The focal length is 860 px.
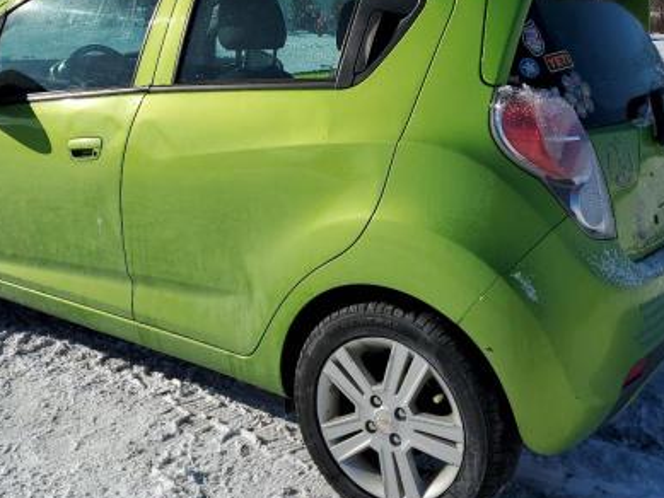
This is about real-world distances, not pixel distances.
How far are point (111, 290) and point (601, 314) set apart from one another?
174 centimetres

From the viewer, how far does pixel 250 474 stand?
115 inches

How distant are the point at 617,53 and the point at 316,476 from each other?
67.0 inches

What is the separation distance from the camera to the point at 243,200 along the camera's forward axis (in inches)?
107

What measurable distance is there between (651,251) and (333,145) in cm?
101

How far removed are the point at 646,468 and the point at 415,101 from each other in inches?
60.7

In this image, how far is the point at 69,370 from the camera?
11.8ft

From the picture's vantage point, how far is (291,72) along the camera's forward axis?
2.78 metres

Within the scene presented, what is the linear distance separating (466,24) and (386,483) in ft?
4.47

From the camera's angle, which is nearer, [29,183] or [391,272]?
[391,272]

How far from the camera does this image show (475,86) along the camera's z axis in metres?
2.38

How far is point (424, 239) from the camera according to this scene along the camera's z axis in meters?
2.34

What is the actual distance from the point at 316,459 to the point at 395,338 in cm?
54

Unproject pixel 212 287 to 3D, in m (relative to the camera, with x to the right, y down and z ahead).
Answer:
(-0.40, 0.13, 2.88)

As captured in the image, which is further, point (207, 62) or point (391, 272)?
point (207, 62)

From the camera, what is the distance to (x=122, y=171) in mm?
2996

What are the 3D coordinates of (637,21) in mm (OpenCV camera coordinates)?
(1124, -840, 3190)

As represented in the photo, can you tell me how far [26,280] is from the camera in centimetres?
346

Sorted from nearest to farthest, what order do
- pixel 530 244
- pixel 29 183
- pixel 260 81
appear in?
pixel 530 244, pixel 260 81, pixel 29 183

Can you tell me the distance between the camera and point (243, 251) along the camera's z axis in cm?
276

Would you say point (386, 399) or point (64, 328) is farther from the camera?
point (64, 328)

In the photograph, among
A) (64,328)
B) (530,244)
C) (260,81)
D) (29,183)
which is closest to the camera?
(530,244)

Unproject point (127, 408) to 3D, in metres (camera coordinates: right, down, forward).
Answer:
(-0.78, 0.61, 3.30)
